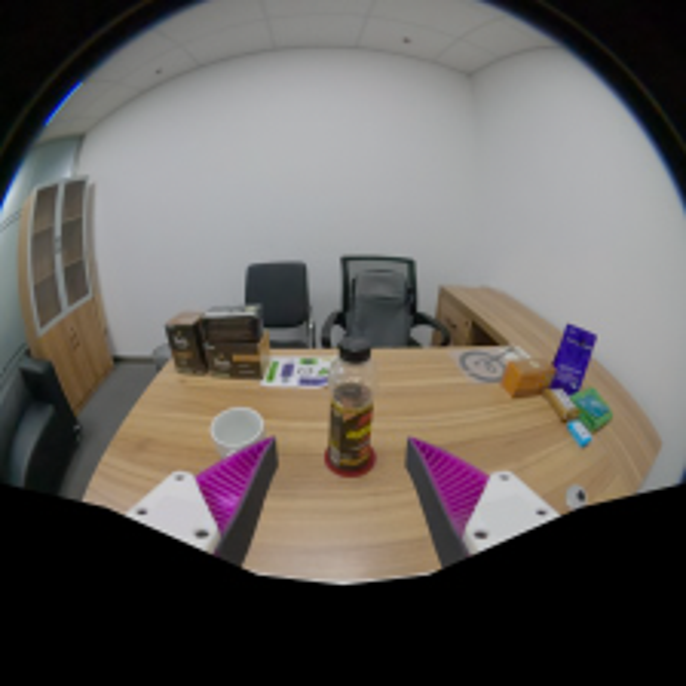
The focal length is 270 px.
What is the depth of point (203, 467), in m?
0.393
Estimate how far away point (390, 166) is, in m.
1.454
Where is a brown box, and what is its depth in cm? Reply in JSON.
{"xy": [522, 378], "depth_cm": 55.6}
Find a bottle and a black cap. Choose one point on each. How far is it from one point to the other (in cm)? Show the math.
Bottle: at (353, 375), depth ≈ 32.3 cm
Black cap: at (350, 347), depth ≈ 32.2 cm
Offset across the image ≈ 3.4 cm
Depth offset = 32.3 − 32.2 = 0.1 cm
Straight-line distance = √(offset across the image² + depth offset²) = √(3.4² + 0.1²) = 3.4 cm
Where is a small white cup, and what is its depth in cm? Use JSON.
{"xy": [231, 430], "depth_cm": 41.3}
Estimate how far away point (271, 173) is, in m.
1.419
